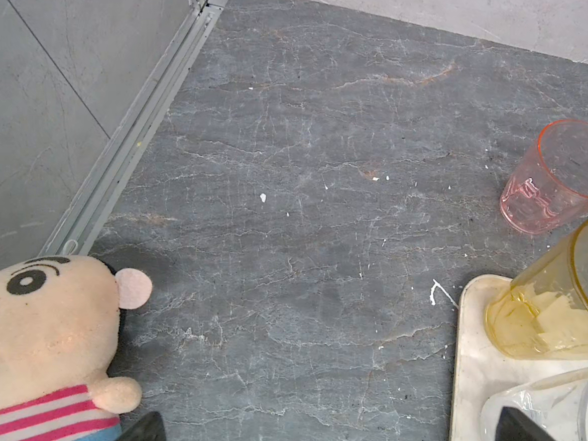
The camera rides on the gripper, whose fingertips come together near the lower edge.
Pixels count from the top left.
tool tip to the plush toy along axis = 103 millimetres.
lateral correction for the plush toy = Left.
